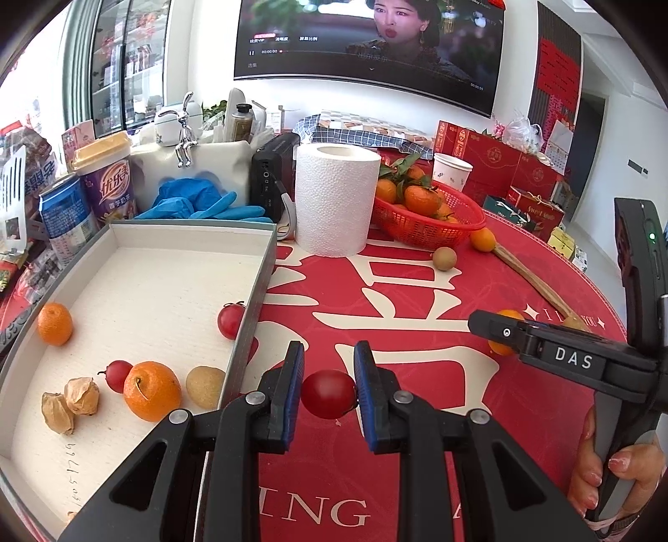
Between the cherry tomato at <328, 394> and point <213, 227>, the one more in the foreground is the cherry tomato at <328, 394>.
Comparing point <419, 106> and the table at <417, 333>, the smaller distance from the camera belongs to the table at <417, 333>.
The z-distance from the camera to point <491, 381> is 6 inches.
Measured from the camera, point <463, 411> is 5 inches away.
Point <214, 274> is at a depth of 8 inches.
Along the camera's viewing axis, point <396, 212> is 9 inches out.
